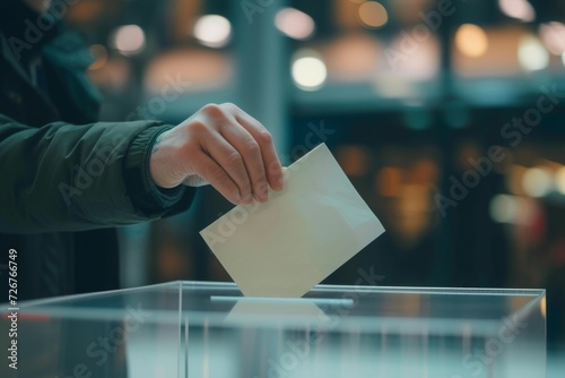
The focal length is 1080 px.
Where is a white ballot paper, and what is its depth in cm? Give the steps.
Pixel: (295, 230)
Endpoints: (227, 271), (358, 194)
Size in the image = √((358 − 227)² + (271 − 194)²) = 152 px
Physical size ≈ 14.0 cm
Depth = focal length × physical size ÷ size in the image = 1080 × 14.0 ÷ 152 = 99.5 cm
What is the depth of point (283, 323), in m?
0.905
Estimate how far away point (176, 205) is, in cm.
111.6
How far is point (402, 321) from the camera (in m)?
0.905
